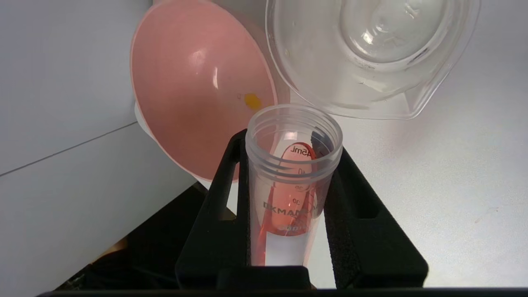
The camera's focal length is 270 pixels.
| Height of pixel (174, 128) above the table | 5.8cm |
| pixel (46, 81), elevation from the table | 11.0cm |
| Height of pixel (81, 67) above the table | 7.6cm |
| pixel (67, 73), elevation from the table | 9.1cm |
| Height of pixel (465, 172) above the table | 0.0cm |
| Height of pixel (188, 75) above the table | 2.9cm |
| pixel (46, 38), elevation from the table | 10.6cm |
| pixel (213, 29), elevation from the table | 2.6cm |
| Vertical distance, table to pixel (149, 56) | 6.2cm |
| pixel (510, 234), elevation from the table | 0.0cm |
